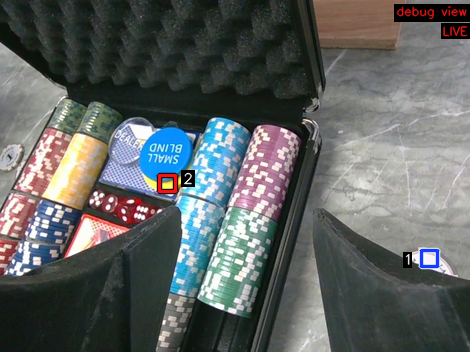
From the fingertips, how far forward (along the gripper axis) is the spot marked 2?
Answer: About 8.5 cm.
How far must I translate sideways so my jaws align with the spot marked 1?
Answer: Right by 12.4 cm.
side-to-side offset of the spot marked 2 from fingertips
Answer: Left by 7.0 cm.
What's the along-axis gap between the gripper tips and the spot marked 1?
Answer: About 1.5 cm.
